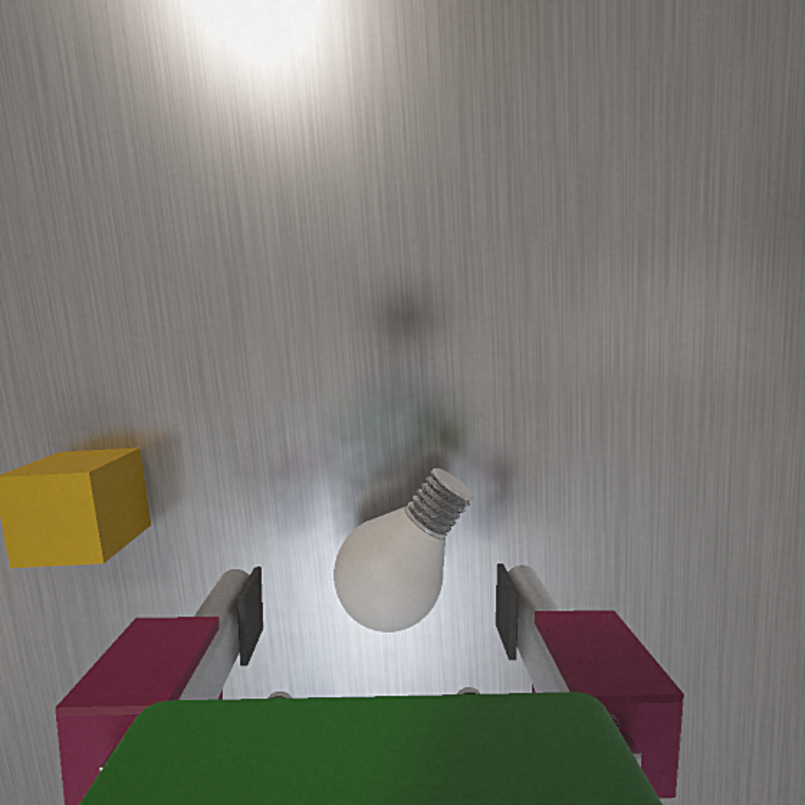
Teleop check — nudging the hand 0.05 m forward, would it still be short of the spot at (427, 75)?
no
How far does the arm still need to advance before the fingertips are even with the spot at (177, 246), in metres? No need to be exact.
about 0.03 m
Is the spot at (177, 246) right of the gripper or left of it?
left
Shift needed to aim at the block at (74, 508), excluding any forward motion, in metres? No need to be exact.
left 0.10 m, then up 0.03 m
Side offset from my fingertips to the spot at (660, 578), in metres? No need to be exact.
right 0.11 m
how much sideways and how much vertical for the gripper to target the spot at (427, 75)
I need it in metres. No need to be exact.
right 0.02 m, then up 0.17 m
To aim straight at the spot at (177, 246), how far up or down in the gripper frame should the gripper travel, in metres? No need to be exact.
up 0.11 m
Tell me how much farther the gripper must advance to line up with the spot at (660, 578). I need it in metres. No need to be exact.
about 0.03 m
